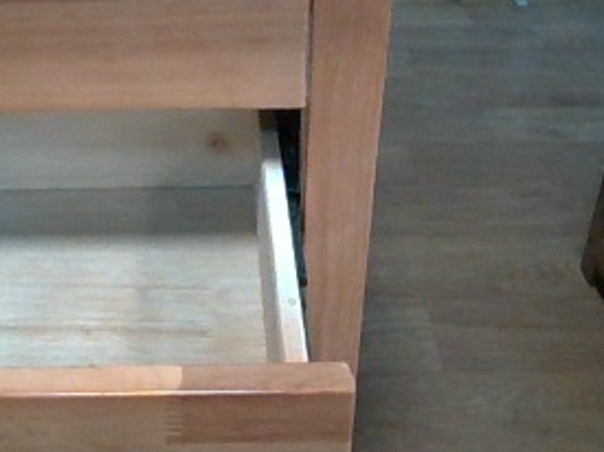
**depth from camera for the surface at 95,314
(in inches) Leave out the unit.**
18.2

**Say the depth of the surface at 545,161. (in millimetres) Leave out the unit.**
1153

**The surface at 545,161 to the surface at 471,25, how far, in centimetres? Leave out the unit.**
43.3

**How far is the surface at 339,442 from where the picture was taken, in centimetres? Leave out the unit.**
29.7

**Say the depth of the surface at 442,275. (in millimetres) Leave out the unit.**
963

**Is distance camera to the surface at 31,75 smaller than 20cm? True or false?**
false

